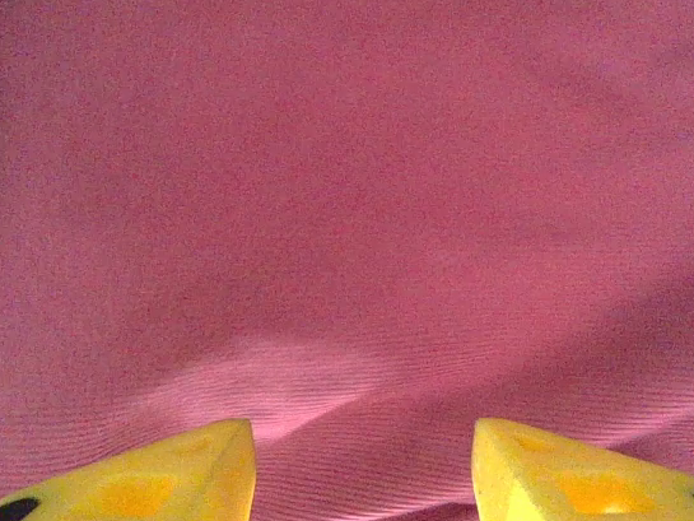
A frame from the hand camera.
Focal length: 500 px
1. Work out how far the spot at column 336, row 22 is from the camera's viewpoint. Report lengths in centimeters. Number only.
11.0
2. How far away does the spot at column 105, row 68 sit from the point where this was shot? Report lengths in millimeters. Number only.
108
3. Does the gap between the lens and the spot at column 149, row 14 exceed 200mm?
no
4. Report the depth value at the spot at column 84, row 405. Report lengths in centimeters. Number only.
12.9
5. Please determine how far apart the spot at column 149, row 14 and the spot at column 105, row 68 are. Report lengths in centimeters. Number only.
1.5
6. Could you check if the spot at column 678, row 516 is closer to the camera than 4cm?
no
